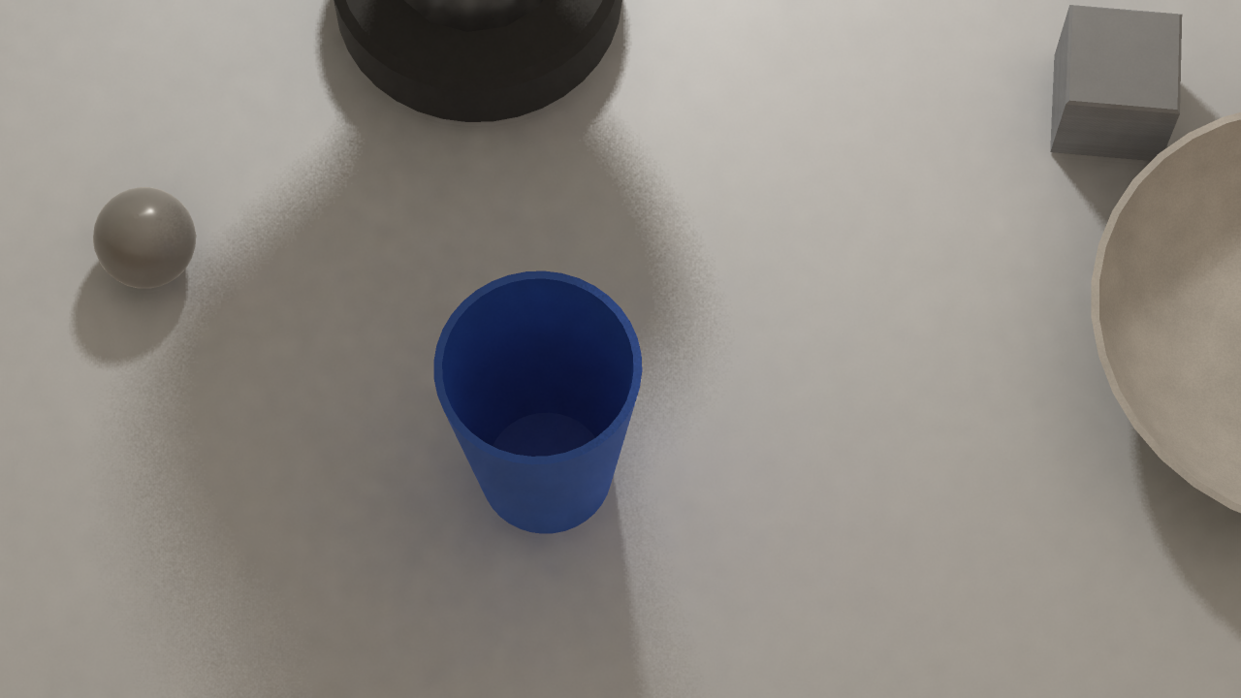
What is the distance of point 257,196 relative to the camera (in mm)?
1106

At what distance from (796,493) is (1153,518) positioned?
0.137 meters

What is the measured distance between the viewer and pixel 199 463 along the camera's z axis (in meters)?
1.063

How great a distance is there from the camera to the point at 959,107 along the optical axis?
1.120 m

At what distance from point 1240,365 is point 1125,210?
7.8 centimetres

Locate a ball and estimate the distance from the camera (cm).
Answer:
(144, 237), 105.7 cm

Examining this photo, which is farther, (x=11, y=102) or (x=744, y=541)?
(x=11, y=102)

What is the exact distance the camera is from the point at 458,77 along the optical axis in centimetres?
108.7

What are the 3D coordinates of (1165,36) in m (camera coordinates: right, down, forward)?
(0.215, -0.123, 1.082)

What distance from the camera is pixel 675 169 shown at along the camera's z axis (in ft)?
3.642

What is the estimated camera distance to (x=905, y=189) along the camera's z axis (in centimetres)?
110.6

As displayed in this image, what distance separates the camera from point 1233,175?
3.561 ft

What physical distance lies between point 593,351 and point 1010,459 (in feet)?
0.575

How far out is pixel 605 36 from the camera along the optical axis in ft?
3.652

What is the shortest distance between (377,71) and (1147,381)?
0.328m

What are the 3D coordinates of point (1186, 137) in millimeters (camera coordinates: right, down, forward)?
(220, -82, 1070)

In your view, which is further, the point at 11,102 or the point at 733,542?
the point at 11,102
